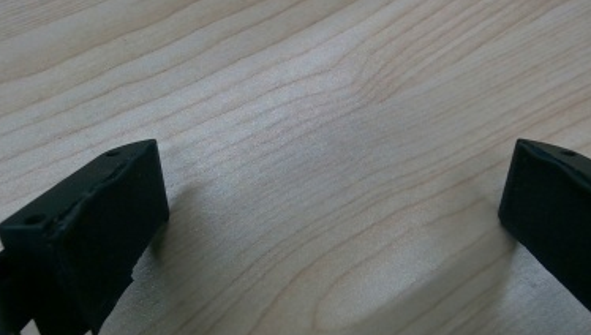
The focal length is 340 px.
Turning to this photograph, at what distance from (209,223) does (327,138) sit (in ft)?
0.142

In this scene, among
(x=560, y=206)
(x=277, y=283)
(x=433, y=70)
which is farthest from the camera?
(x=433, y=70)

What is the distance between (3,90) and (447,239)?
14.8 cm

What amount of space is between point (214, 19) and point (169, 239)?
0.257 ft

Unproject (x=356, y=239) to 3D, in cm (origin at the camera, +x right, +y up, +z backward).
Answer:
(1.7, -2.0, -9.5)

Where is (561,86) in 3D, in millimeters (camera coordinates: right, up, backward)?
(90, 27, -111)

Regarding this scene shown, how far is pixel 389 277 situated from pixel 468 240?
0.025 meters

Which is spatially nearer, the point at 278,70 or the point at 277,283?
the point at 277,283

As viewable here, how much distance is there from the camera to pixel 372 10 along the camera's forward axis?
12.4 centimetres

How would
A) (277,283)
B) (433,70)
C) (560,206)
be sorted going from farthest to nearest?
(433,70)
(277,283)
(560,206)

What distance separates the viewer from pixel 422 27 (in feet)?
0.395

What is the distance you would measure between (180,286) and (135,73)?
72 mm

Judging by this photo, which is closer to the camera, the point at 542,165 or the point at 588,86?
the point at 542,165

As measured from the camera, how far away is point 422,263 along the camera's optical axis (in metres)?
0.092

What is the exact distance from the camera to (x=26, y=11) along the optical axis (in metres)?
0.128

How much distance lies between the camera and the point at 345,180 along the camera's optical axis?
10.1 centimetres

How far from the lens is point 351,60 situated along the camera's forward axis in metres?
0.116

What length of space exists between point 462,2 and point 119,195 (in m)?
0.130

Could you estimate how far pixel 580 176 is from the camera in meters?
0.064

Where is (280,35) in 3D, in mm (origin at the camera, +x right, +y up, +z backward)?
(-5, 47, -121)

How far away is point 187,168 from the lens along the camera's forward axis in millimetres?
105

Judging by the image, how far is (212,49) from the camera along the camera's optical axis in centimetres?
12.0

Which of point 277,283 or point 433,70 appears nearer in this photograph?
point 277,283
